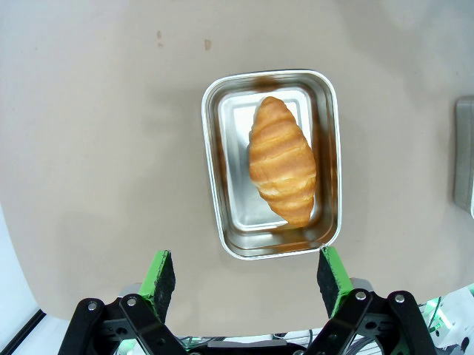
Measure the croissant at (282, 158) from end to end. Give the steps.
Real size ≈ 12.5 cm
Edge pixels: (282, 101), (282, 217)
Apparent size = 217 − 101 = 116 px
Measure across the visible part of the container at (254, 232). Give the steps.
Real size ≈ 12.7 cm
Edge pixels: (209, 170), (339, 156)
Apparent size = √((339 − 209)² + (170 − 156)²) = 131 px
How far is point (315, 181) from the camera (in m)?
0.302
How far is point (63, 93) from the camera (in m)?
0.282
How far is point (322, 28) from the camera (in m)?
0.264
